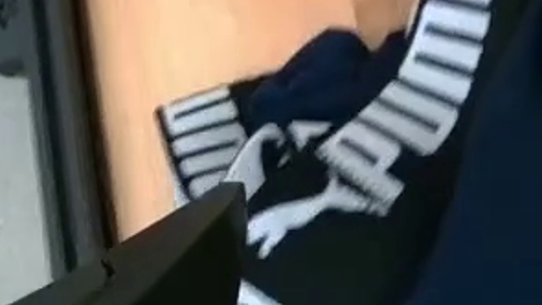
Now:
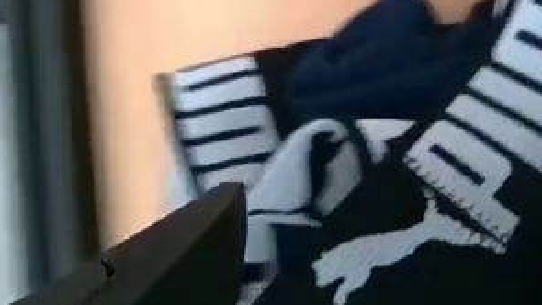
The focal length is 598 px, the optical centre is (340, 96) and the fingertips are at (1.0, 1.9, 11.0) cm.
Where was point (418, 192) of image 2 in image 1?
[323, 173]
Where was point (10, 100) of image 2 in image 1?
[32, 145]
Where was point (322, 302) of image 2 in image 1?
[252, 256]
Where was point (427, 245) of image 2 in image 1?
[326, 211]
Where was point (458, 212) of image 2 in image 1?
[353, 187]
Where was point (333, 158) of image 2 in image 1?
[281, 158]
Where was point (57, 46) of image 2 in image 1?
[74, 95]
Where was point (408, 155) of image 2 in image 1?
[321, 147]
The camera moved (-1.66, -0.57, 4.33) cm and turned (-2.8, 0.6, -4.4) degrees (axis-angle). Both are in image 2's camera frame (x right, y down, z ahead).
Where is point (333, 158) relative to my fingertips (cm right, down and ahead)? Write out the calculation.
In image 1: (281, 158)
Lens distortion: small
Without the rotation = (281, 158) rotated by (2.8, -0.6, 4.4) degrees = (271, 124)
Shift in x = 271 - 333 = -62 px
Pixels from centre = 271 - 340 = -69 px
Depth = (focal length * move right - pixels from centre * move ahead) / shift = (598 * (-1.66) - (-69) * 4.33) / (-62) = (-992.68 - (-298.77)) / (-62) = -693.91 / (-62) = 11.2 cm
Right of the camera = (x - centre x) * depth / focal length = (333 - 340) * 11.2 / 598 = -0.1 cm
Down from the camera = (y - centre y) * depth / focal length = (158 - 96) * 11.2 / 598 = 1.2 cm
From the fingertips = (right, down, depth) - fingertips = (-0.1, 1.2, 11.2) - (1.0, 1.9, 11.0) = (-1.1, -0.7, 0.2) cm
Between the fingers? yes
